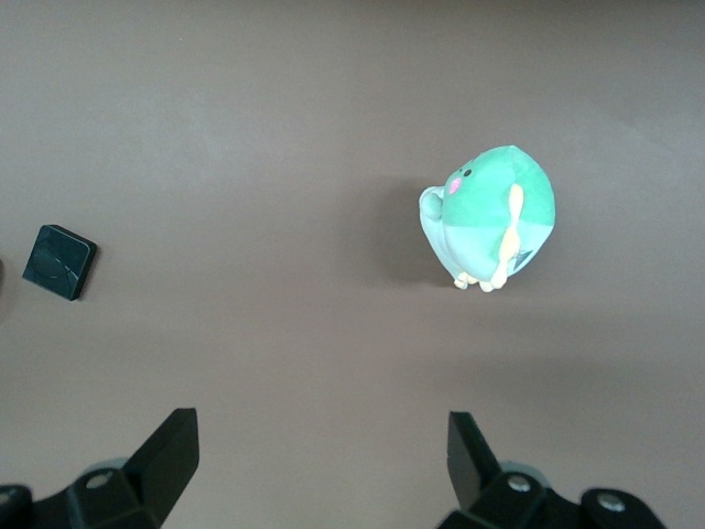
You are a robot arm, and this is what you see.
[INFO] estimated width of the phone: 8 centimeters
